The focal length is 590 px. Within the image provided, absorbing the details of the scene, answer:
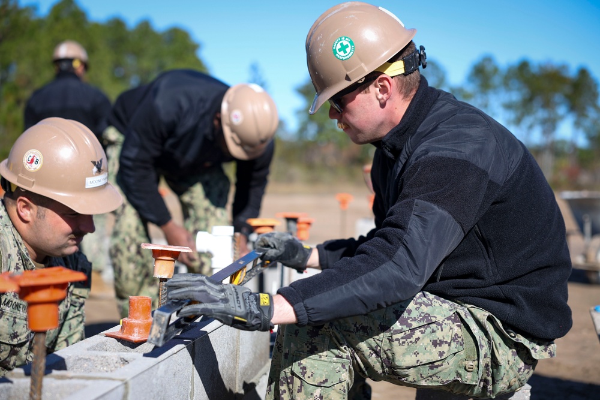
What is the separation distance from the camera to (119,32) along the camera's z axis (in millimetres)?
56344

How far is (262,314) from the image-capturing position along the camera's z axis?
7.07ft

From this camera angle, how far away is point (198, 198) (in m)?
5.85

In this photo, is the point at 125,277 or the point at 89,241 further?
the point at 89,241

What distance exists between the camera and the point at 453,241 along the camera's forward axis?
7.89 feet

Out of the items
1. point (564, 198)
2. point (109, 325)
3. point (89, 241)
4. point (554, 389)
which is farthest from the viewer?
point (564, 198)

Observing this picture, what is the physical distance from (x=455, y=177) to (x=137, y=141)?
3408mm

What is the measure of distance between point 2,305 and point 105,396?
3.78 ft

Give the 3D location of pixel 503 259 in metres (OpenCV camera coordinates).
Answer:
(0.94, 0.28, 2.69)

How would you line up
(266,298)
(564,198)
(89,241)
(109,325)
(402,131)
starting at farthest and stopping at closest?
(564,198) > (89,241) > (109,325) > (402,131) > (266,298)

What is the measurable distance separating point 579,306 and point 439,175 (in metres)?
6.46

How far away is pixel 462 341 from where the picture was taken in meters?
2.65

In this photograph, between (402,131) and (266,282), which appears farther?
(266,282)

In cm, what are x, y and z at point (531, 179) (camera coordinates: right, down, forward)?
(108, -10, 273)

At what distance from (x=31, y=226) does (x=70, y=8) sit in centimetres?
4193

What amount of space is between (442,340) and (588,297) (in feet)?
22.6

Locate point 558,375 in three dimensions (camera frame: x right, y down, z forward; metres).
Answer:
(2.25, 1.53, 5.09)

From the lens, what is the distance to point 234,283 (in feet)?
9.05

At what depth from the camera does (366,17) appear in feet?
9.37

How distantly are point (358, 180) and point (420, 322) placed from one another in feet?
136

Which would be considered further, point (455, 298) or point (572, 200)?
point (572, 200)

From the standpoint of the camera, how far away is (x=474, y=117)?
268 centimetres

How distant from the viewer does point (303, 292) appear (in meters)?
2.27
